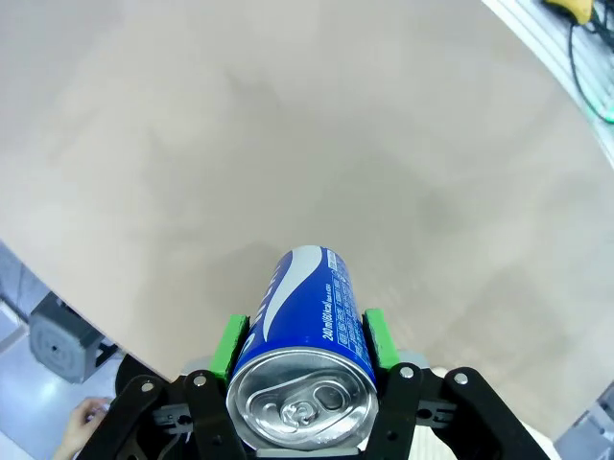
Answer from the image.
* **depth offset the point at (x=69, y=390) relative to the point at (x=406, y=430):** 145.3 centimetres.
* **range delta the point at (x=408, y=208) minus the point at (x=451, y=413):** 25.4 centimetres.
* **lens-to-point at (x=144, y=388) distance:** 9.4 centimetres.
